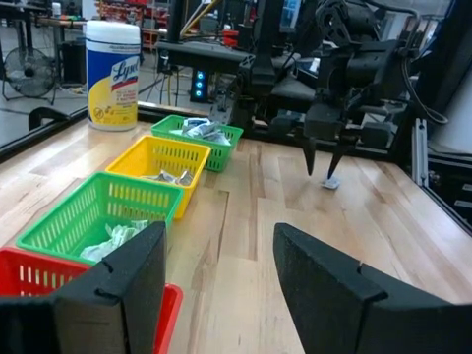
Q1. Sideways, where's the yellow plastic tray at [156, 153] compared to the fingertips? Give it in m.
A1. Left by 0.073 metres.

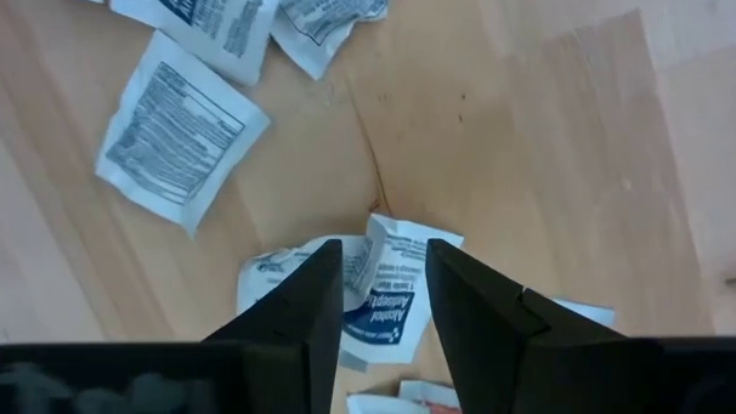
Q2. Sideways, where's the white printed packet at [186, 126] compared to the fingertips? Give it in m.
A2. Left by 0.064 metres.

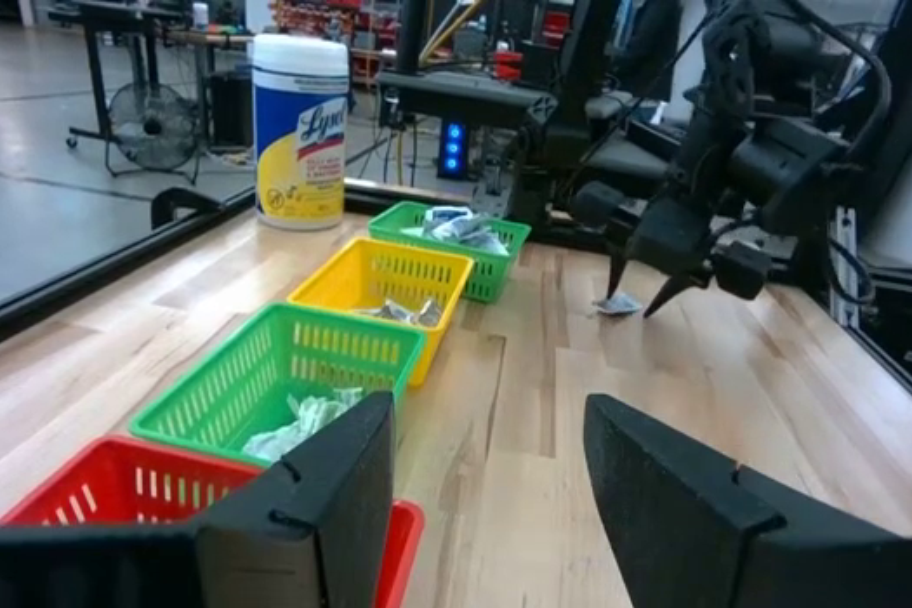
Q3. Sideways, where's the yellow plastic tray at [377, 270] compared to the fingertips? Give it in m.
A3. Left by 0.073 metres.

